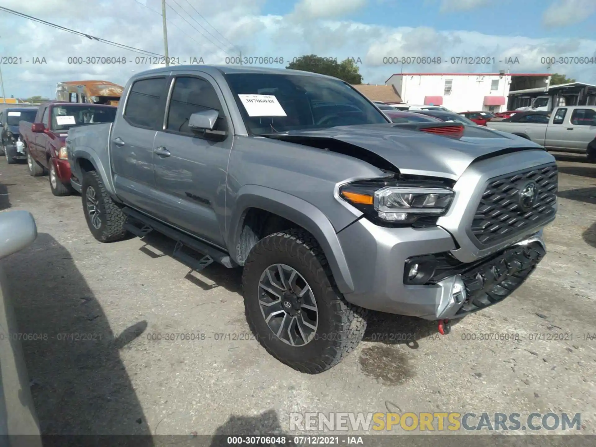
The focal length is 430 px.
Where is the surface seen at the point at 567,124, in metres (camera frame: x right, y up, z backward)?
(8.40, 3.08, -13.27)

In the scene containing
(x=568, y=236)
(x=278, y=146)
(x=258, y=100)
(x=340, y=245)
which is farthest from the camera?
(x=568, y=236)

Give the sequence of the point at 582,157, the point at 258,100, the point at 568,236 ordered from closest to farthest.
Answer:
the point at 258,100, the point at 568,236, the point at 582,157

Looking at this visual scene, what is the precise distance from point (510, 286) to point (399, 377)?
0.96 meters

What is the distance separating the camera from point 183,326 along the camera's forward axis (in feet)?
11.3

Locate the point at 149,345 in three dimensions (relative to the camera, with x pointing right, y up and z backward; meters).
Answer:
(-1.11, -0.91, -3.18)

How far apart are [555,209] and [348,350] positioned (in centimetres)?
186

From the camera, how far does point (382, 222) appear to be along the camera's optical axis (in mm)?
2219

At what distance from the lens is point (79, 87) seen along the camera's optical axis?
17.6 m

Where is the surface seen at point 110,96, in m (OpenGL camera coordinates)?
(-7.54, 5.10, -17.14)

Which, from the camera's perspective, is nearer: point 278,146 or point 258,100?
point 278,146

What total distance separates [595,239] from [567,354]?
332 centimetres

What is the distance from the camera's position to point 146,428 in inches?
94.1

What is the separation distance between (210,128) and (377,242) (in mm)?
1508

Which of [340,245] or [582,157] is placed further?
[582,157]

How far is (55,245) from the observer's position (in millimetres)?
5363

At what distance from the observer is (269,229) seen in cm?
312

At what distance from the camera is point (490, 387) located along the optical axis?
273cm

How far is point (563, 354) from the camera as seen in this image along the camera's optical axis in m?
3.09

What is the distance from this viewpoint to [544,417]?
2.48m

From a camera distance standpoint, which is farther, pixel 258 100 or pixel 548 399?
pixel 258 100

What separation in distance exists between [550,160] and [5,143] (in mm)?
15232

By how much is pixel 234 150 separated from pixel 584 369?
2855 mm
